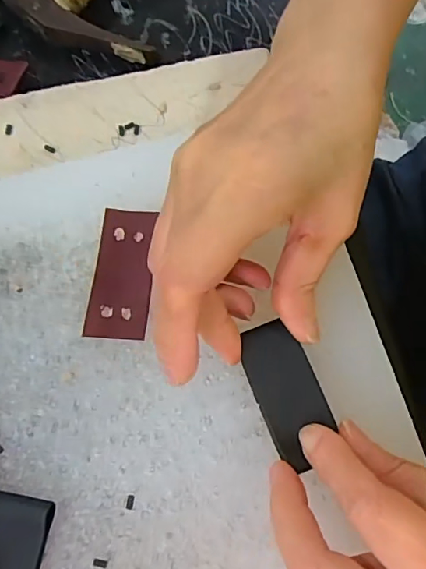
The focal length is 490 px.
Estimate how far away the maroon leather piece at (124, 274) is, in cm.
22.1
